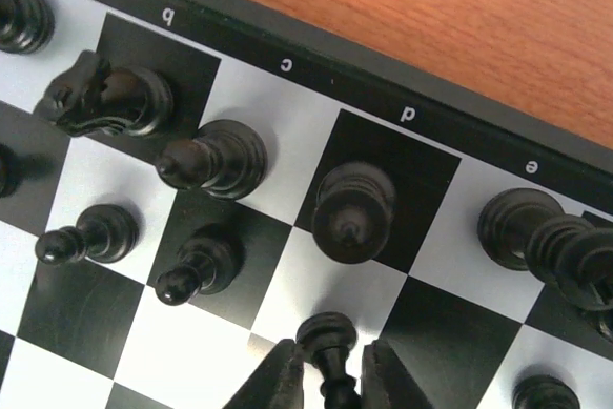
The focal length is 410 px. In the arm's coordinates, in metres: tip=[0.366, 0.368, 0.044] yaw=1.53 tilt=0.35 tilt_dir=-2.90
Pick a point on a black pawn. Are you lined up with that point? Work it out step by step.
Black pawn: at (327, 335)
Spot straight below the gripper: (337, 355)
Offset right in the image ≈ -0.002 m
Offset up in the image ≈ 0.006 m
Image right, in the arm's axes = (cos(yaw), sin(yaw)) = (cos(1.53), sin(1.53)) = (0.041, 0.999)
Image up, in the arm's axes = (-sin(yaw), cos(yaw)) = (-0.999, 0.041)
Move = offset right * image right + offset up * image up = -0.002 * (0.041, 0.999) + 0.006 * (-0.999, 0.041) = (-0.006, -0.002) m
Target = tip + move = (0.366, 0.368) + (-0.006, -0.002) = (0.360, 0.366) m
Distance to move = sqrt((-0.006)^2 + (-0.002)^2) = 0.006 m
Lined up (within 0.02 m)? 0.006 < 0.02, so yes
